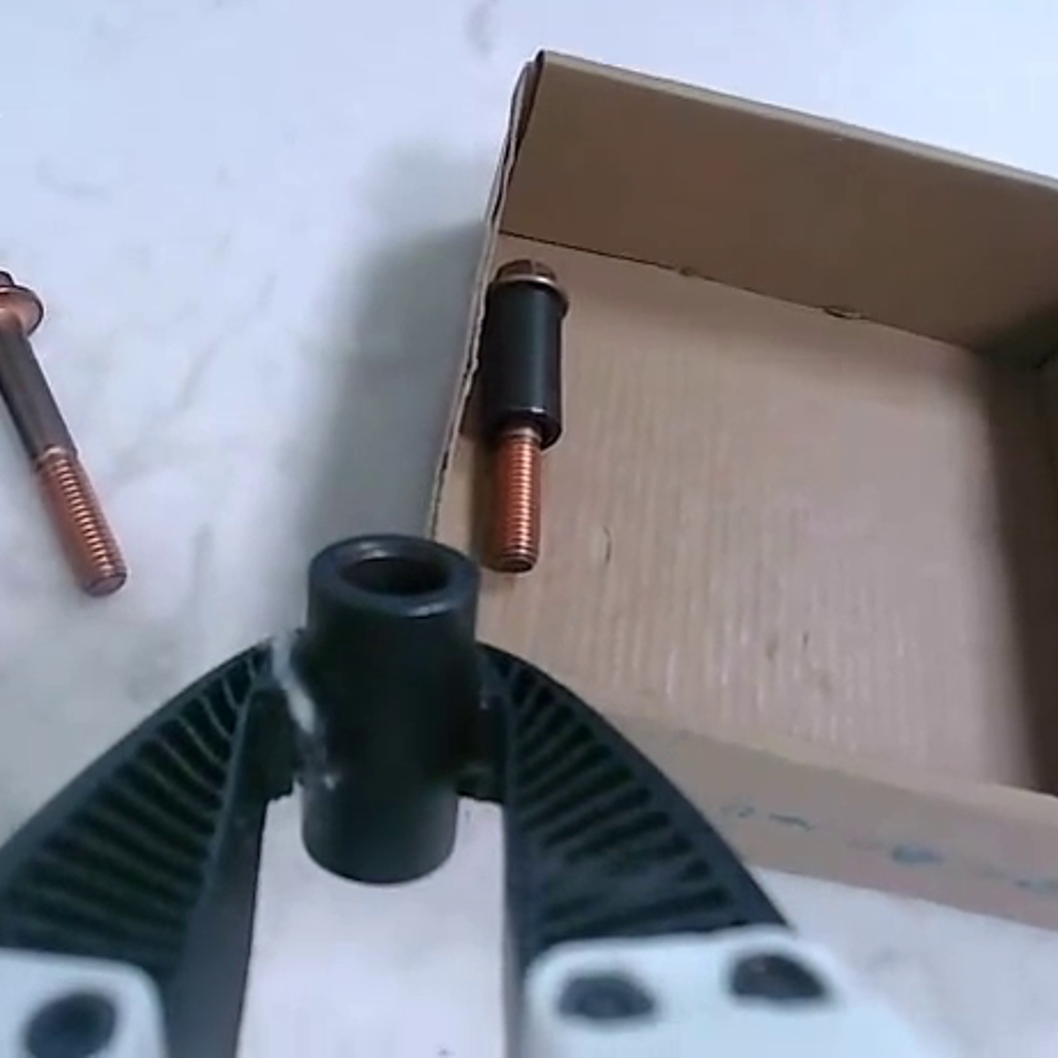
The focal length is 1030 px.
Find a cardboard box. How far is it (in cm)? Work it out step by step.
Pixel: (815, 173)
Edge pixels: (805, 118), (805, 870)
Size in the image = 870 - 118 = 752 px
True size ≈ 15.9 cm
Distance from the camera = focal length * true size / size in the image = 1030 * 15.9 / 752 = 21.8 cm
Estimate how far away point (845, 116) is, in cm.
33.9
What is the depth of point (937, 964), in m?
0.20
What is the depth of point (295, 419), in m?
0.24
